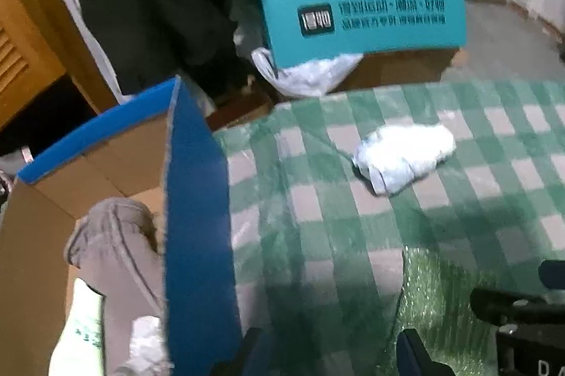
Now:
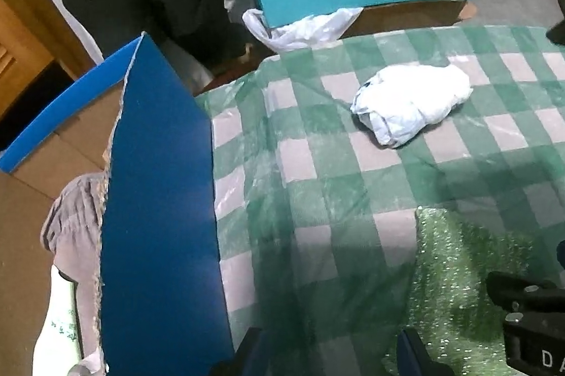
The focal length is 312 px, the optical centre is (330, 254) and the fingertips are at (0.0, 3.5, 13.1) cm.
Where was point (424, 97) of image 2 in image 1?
[414, 153]
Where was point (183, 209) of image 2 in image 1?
[202, 238]
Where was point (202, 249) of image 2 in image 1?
[219, 274]
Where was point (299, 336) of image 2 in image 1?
[307, 350]
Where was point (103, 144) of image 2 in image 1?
[132, 173]
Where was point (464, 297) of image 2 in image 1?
[440, 321]
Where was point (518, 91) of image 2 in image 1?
[497, 144]
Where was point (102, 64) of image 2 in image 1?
[136, 97]
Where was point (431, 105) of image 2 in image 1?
[419, 162]
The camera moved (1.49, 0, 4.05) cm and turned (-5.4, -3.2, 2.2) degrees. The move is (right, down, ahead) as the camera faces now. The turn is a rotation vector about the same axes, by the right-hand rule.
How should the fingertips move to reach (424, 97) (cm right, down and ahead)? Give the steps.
In image 1: (414, 153)
Lens distortion: too large to triangulate
Depth by eye ≈ 18.2 cm
Right of the camera ≈ 6.3 cm
Down from the camera ≈ -10.5 cm
Offset = (right, down, depth) - fingertips = (6.3, -10.5, 18.2) - (0.0, 3.5, 13.1) = (6.3, -14.0, 5.1) cm
Between the fingers? no
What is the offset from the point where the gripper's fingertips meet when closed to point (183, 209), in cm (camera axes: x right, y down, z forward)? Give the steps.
In image 1: (202, 238)
Lens distortion: too large to triangulate
Depth by eye ≈ 16.7 cm
Right of the camera ≈ -8.6 cm
Down from the camera ≈ -2.6 cm
Offset = (right, down, depth) - fingertips = (-8.6, -2.6, 16.7) - (0.0, 3.5, 13.1) = (-8.6, -6.1, 3.6) cm
Between the fingers? no
